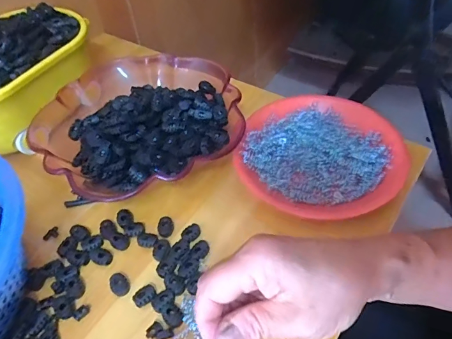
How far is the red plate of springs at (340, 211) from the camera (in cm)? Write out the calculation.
Opposite edges: (233, 158), (409, 158)
Real size ≈ 21.0 cm
Size in the image = 409 - 233 = 176 px
Focal length ≈ 380 px
Depth = focal length * real size / size in the image = 380 * 21.0 / 176 = 45.3 cm
